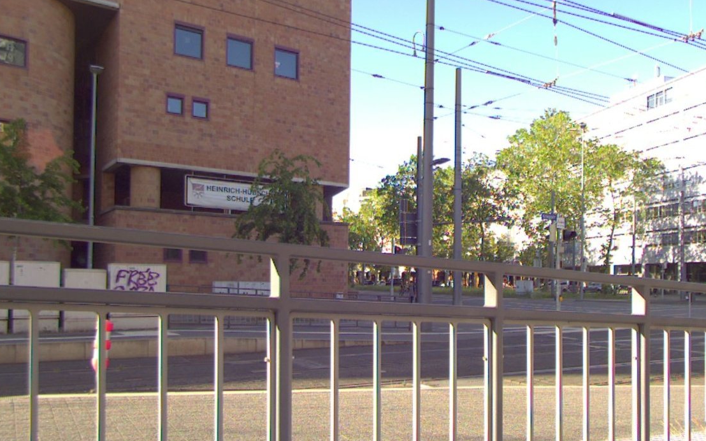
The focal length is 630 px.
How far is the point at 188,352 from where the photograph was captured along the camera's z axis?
36.1 feet

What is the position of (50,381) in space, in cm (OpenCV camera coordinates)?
(-372, 191, 772)

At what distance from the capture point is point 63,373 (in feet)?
27.4

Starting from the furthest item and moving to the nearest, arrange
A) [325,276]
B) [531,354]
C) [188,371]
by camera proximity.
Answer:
[325,276], [531,354], [188,371]

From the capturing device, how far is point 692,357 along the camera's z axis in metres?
10.7

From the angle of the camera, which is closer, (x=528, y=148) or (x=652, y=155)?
(x=528, y=148)

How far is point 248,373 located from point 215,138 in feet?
78.3

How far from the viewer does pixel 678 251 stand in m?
65.4

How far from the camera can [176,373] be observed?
342 inches

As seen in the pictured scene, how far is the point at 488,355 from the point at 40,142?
23.3 m

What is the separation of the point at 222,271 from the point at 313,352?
20.4 meters

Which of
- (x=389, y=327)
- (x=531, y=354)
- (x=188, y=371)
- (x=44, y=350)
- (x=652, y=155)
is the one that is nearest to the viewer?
(x=188, y=371)

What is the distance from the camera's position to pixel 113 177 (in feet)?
113

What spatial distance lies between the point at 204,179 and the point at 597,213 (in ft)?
153

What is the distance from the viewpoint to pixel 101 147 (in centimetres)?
3085

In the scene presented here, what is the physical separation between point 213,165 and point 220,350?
2058cm

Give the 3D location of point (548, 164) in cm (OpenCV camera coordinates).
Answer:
(2138, -587, 6842)

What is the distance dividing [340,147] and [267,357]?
25089 mm

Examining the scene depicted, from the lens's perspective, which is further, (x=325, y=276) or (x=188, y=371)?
(x=325, y=276)

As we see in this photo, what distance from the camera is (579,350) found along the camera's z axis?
1169 cm

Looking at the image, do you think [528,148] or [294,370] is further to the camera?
[528,148]

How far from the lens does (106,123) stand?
2985 cm

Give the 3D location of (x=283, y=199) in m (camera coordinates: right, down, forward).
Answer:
(-2.82, -0.80, 25.61)
